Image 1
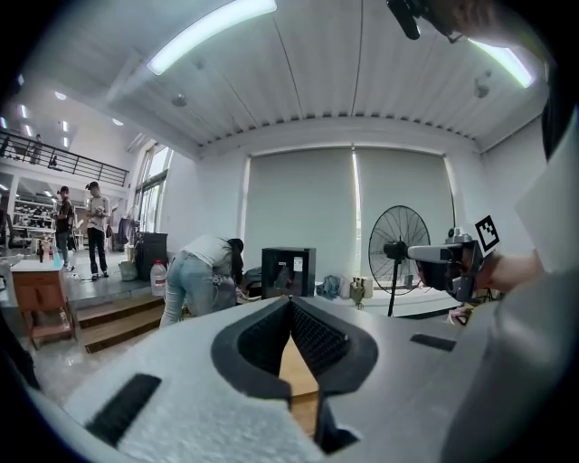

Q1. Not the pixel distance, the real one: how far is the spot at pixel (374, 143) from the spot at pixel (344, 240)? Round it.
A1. around 5 feet

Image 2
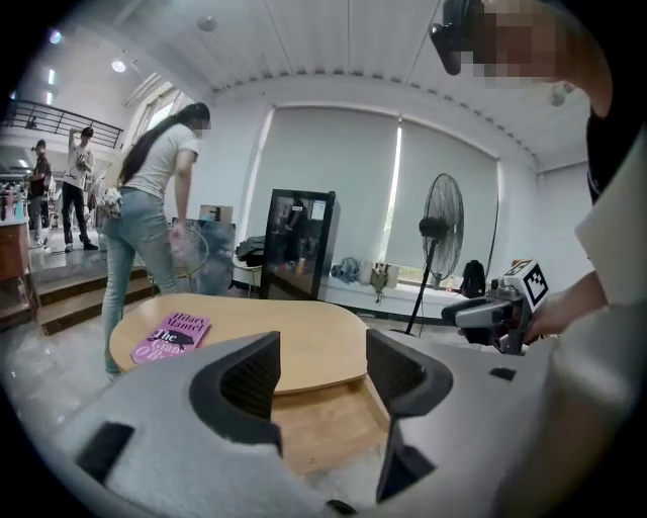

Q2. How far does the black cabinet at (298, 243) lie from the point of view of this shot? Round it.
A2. around 3 feet

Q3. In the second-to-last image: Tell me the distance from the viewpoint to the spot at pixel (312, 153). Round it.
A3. around 7 feet

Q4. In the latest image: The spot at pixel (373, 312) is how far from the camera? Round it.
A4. around 5 feet

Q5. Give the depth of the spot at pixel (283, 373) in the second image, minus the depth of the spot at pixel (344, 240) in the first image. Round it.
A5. -5 feet

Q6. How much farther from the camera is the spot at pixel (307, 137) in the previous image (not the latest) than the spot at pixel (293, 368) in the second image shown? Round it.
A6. 5 feet

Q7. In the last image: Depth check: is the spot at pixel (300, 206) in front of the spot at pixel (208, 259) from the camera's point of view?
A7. yes

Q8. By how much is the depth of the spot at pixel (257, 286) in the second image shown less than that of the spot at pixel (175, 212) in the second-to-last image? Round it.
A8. 2 feet

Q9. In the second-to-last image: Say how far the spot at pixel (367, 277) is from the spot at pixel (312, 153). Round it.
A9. around 7 feet

